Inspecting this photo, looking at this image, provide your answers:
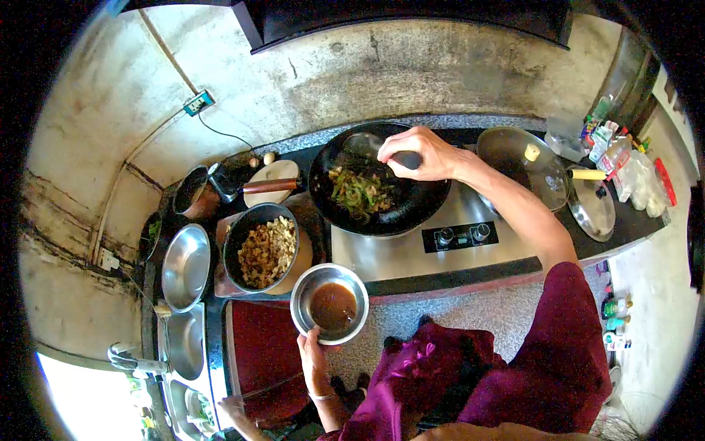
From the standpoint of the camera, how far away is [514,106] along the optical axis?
1.981 ft

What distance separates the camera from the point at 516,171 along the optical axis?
1.617 feet

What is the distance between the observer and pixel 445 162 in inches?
10.69

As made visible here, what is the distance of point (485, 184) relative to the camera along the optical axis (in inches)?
10.60

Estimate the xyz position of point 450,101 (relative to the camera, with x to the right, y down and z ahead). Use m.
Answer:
(0.308, -0.471, 0.649)

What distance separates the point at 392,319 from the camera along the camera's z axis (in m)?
1.286

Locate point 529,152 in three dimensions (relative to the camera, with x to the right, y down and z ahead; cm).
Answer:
(42.2, -20.9, 42.5)

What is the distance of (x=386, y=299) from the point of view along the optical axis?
1.336 m

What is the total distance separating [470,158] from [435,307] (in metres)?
1.190

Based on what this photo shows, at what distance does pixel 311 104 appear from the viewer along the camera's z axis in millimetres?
647

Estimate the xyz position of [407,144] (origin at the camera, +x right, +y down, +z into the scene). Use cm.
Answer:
(5.7, -11.9, 27.4)

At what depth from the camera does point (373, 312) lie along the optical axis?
4.305 feet

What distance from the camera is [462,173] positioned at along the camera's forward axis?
278 mm
